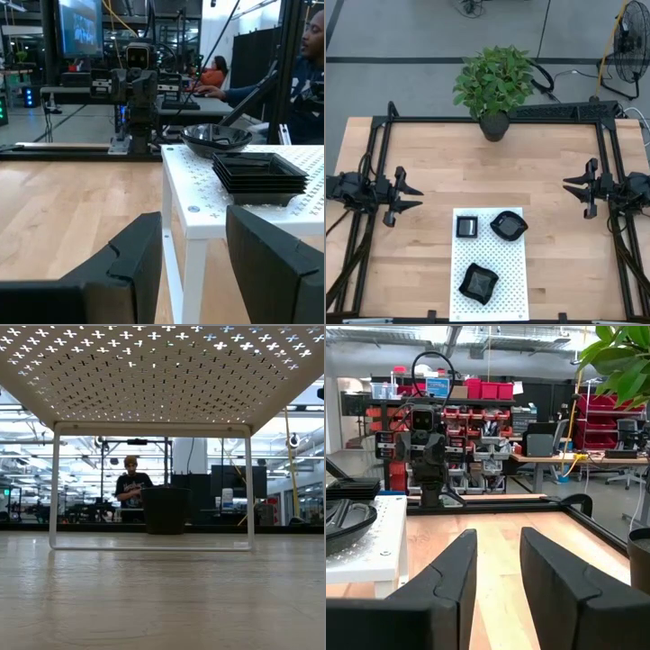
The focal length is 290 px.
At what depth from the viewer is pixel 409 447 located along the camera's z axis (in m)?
0.577

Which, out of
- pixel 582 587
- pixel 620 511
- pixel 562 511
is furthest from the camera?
pixel 620 511

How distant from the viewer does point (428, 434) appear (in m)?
0.603

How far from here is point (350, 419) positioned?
460.4 cm

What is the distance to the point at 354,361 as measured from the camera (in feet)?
15.064

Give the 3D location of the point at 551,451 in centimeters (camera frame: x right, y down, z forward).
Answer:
(53.5, -31.1, 252.7)

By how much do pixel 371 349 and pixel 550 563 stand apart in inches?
214.04

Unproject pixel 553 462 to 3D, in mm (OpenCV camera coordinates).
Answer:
(542, -215, 2492)

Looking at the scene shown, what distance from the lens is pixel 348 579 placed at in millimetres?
217

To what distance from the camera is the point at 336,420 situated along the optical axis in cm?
461.3

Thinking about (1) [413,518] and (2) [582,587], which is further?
(1) [413,518]

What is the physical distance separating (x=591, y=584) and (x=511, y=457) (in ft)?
8.221

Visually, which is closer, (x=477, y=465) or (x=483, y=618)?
(x=483, y=618)

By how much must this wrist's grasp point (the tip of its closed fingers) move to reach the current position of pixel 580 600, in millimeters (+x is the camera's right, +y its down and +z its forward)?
(16, 4, -50)

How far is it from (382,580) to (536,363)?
206.35 inches

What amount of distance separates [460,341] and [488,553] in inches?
193.82

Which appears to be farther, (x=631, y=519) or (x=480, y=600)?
(x=631, y=519)

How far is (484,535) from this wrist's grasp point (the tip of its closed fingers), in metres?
0.543

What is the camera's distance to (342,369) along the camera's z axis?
4.571 metres

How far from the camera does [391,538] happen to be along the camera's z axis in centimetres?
28.3

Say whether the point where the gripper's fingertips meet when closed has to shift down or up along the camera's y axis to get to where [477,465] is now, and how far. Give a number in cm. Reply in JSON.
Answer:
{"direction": "up", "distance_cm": 20.6}

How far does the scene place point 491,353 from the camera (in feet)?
15.872

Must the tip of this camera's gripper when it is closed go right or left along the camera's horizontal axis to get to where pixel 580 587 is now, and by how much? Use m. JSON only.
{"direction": "right", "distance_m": 0.017}

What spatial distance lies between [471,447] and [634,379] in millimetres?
2118

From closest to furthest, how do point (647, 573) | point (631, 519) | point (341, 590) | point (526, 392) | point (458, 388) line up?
point (647, 573) < point (341, 590) < point (458, 388) < point (631, 519) < point (526, 392)

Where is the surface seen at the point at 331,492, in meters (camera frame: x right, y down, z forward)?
(-0.189, 0.006, 0.338)

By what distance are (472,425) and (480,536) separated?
6.199ft
